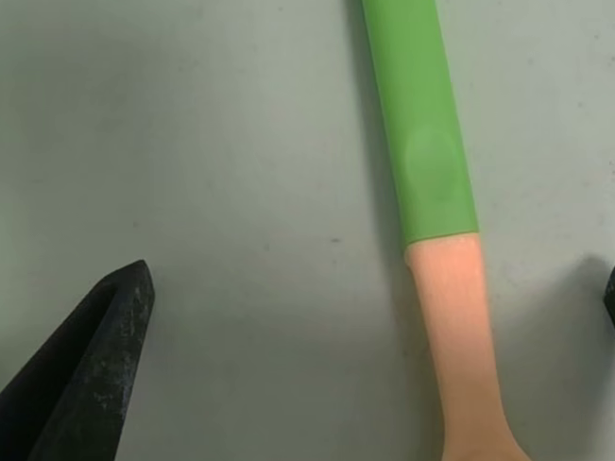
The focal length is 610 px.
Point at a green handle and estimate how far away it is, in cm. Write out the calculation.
Location: (411, 52)
Endpoints: (381, 103), (451, 91)
Span in pixels = √((451 - 381)² + (103 - 91)²) = 71 px
True span ≈ 1.3 cm
Depth = focal length × true span / span in pixels = 610 × 1.3 / 71 = 11.2 cm
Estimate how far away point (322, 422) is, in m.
0.122
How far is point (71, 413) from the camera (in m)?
0.081
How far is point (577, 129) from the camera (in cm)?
12.2
